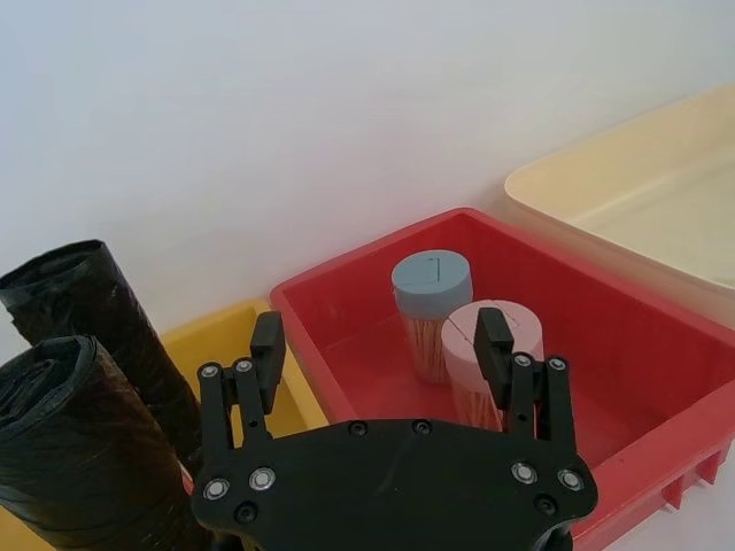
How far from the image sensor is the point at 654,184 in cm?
46.5

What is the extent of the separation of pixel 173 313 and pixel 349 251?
138 millimetres

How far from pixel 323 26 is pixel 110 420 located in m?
0.272

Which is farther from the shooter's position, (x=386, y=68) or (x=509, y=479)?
(x=386, y=68)

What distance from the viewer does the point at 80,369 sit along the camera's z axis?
5.39 inches

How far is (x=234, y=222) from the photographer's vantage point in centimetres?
31.9

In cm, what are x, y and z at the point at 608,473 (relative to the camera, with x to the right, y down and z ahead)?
(8.9, 7.3, 16.5)

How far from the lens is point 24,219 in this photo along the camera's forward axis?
25.7cm

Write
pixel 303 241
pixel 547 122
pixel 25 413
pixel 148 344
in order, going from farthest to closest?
pixel 547 122
pixel 303 241
pixel 148 344
pixel 25 413

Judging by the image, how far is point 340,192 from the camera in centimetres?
35.0

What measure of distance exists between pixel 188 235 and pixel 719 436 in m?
0.304

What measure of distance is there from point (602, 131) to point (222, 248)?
1.266ft

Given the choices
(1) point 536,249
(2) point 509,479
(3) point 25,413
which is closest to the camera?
(2) point 509,479

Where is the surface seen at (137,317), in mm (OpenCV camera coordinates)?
(-117, 20, 228)

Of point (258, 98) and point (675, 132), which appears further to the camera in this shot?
point (675, 132)

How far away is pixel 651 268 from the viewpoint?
0.244 metres

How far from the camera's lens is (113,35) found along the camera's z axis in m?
0.250

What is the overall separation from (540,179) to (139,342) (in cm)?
35.0

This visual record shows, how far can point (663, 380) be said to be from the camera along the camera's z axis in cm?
24.0

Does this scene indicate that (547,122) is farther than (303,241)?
Yes

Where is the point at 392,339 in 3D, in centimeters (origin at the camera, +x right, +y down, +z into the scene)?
(2.0, 4.9, 35.9)

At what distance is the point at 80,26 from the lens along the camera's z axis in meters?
0.242

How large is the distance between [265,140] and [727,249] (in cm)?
37.7
